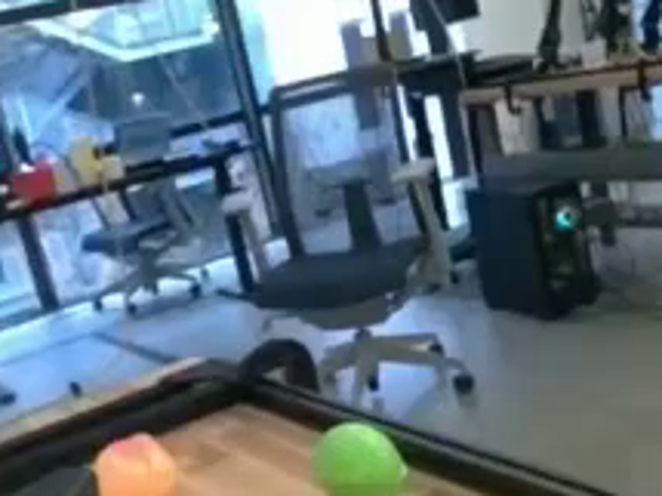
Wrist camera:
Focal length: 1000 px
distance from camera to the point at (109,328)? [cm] Maybe 386.9 centimeters.
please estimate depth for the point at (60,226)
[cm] Maybe 384.2 centimeters.
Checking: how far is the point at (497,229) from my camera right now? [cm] The depth is 368.5 centimeters.
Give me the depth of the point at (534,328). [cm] Around 366.9 centimeters.
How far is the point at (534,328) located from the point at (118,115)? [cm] Around 196.9 centimeters.
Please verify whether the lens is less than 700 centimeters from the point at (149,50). Yes.
